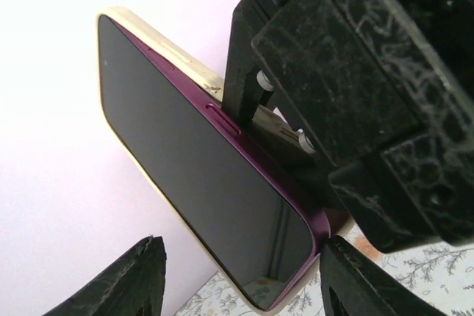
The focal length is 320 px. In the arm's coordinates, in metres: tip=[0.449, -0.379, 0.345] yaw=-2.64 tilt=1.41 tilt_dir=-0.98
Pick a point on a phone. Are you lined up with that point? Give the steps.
Phone: at (202, 169)
Where the gripper would land if lowered vertically: (275, 288)
Gap right in the image: about -0.011 m
Gap up in the image: about 0.034 m
Image right, in the arm's axes = (cos(yaw), sin(yaw)) = (cos(-2.64), sin(-2.64)) = (-0.877, -0.481)
Image up, in the arm's axes = (-sin(yaw), cos(yaw)) = (0.481, -0.877)
Move = gap right * image right + gap up * image up = -0.011 * (-0.877, -0.481) + 0.034 * (0.481, -0.877) = (0.026, -0.025) m
Target = tip + move = (0.449, -0.379) + (0.026, -0.025) = (0.475, -0.404) m
Length of the move = sqrt(0.026^2 + (-0.025)^2) = 0.036 m
Lined up (within 0.02 m)? 0.036 >= 0.02, so no
